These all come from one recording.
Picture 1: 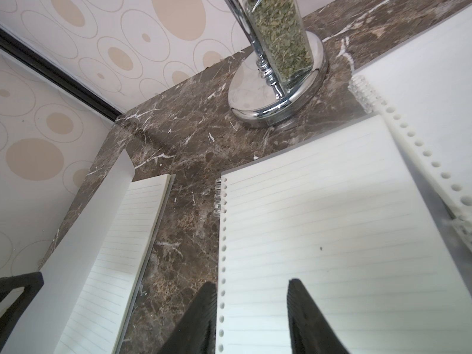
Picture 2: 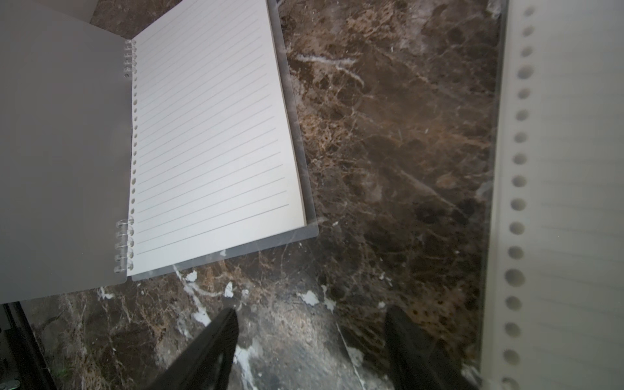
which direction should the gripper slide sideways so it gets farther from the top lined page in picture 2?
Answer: Right.
